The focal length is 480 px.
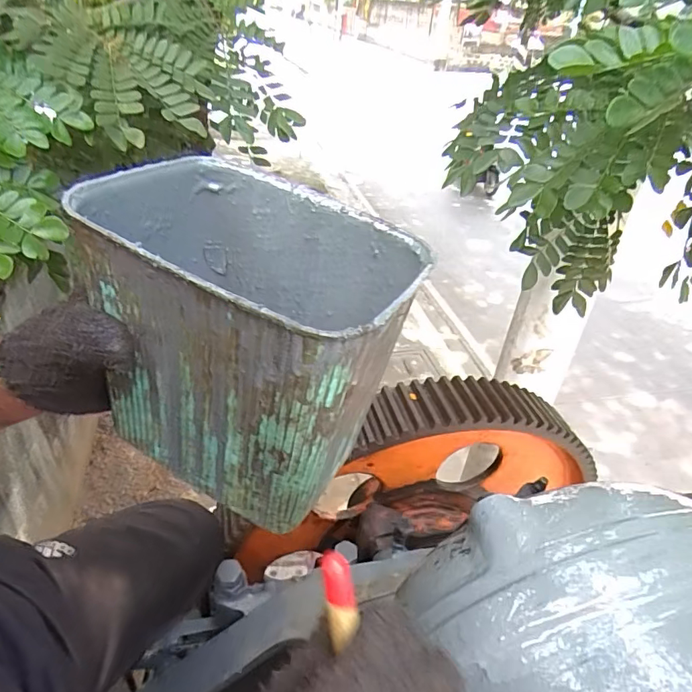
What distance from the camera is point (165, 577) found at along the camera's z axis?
57.7 centimetres

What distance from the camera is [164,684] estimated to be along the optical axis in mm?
729

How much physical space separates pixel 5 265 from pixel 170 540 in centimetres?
36.9

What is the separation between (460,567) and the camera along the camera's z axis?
0.292m

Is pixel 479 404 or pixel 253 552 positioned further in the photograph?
pixel 253 552

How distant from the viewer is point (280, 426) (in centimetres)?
21.9

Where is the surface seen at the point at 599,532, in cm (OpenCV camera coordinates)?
(14.0, 10.3, 26.9)

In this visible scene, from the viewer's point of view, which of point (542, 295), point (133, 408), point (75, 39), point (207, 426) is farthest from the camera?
point (542, 295)

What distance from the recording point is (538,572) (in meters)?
0.264

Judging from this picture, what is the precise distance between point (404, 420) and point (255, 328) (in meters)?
0.569

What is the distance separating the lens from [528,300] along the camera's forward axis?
1099 millimetres

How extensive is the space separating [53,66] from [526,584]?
29.27 inches

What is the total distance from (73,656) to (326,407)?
16.45 inches

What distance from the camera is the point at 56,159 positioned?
0.660 meters

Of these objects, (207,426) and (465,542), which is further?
(465,542)

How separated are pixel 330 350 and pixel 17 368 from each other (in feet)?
0.663

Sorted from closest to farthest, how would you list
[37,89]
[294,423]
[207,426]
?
[294,423] < [207,426] < [37,89]

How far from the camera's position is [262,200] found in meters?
0.293

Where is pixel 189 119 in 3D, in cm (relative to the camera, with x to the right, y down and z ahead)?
(-20.4, -29.6, 63.1)

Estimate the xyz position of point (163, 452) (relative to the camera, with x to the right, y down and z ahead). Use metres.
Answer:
(-0.107, 0.063, 0.286)

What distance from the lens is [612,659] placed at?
22.9cm

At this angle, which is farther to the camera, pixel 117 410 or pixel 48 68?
pixel 48 68

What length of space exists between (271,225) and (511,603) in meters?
0.252
